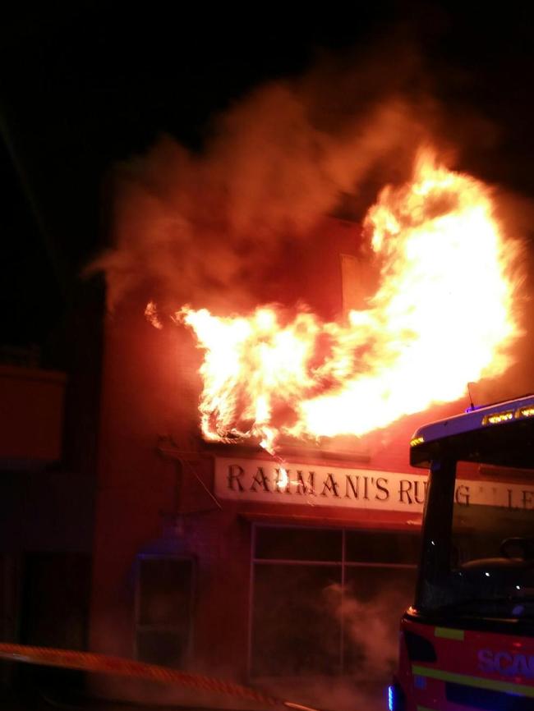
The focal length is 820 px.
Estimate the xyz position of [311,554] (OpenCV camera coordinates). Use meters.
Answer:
(0.59, 2.63, 10.87)

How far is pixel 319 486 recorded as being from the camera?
11.0m

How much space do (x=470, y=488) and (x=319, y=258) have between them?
20.9ft

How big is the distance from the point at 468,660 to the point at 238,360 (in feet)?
22.6

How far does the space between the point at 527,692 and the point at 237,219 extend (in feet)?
26.0

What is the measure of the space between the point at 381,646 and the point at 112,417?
15.7 ft

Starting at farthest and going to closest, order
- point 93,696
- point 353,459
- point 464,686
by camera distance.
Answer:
point 353,459
point 93,696
point 464,686

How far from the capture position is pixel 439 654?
156 inches

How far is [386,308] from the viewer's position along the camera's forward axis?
10180 millimetres

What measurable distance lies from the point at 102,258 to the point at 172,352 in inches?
57.8

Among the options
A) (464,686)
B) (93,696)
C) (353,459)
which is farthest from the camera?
(353,459)

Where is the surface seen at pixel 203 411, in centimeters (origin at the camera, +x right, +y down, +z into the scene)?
(-81, 72, 1046)

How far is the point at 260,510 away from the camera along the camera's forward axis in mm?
10547

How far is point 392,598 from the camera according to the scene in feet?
37.1

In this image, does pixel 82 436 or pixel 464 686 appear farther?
pixel 82 436

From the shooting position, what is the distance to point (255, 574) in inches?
413

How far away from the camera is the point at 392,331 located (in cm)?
998

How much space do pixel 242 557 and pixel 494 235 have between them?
498cm

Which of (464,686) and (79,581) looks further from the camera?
(79,581)

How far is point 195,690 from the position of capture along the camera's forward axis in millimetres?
9406

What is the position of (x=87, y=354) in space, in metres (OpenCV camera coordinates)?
(-2.32, -0.02, 10.62)

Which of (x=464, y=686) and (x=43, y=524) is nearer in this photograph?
(x=464, y=686)

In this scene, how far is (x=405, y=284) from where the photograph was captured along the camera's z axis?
10016 millimetres
